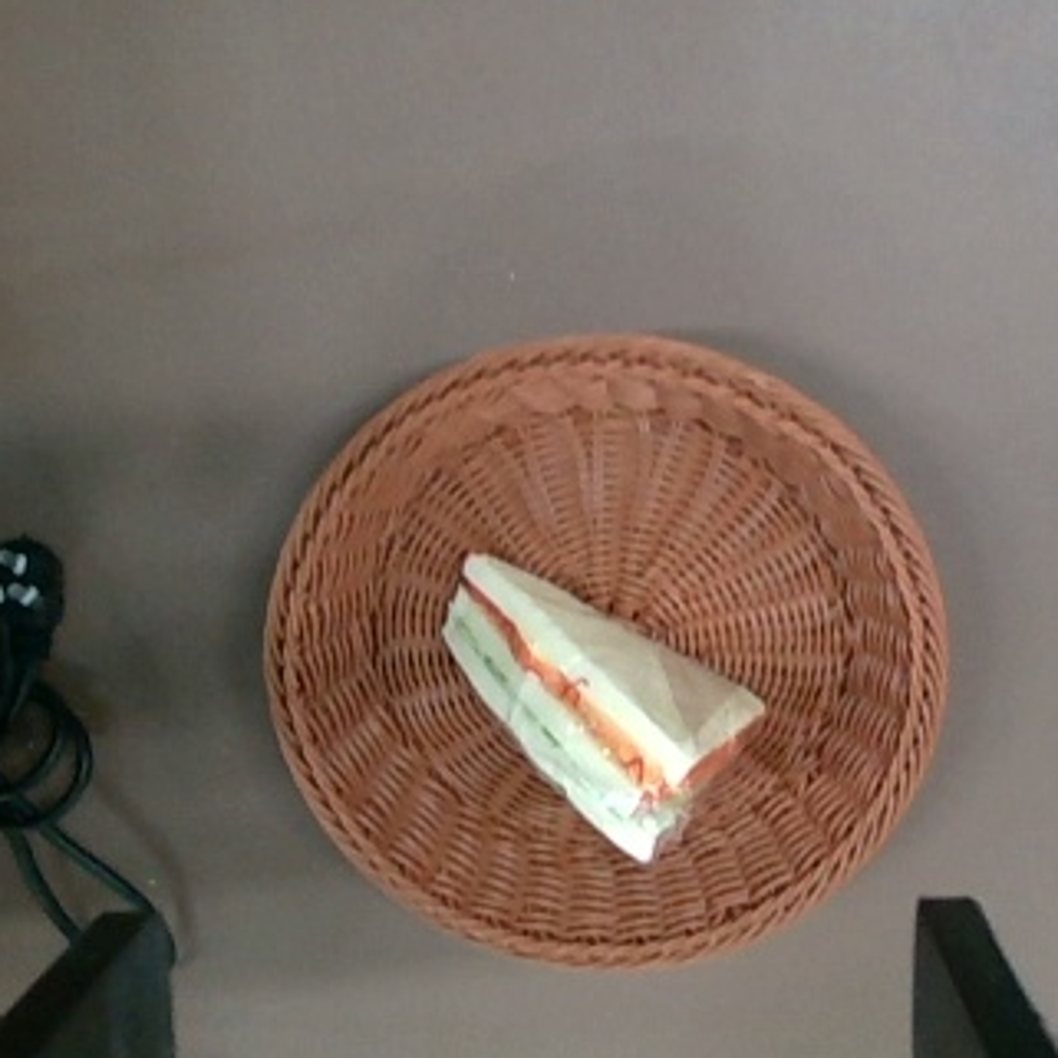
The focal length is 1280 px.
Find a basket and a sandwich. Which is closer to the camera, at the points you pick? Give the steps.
Basket: pixel (644, 469), depth: about 56.5 cm
Sandwich: pixel (621, 716), depth: about 50.1 cm
Comparison: 50.1 < 56.5
Answer: sandwich
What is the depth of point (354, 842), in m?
0.567
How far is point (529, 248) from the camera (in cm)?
55.5
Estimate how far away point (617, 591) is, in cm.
57.8
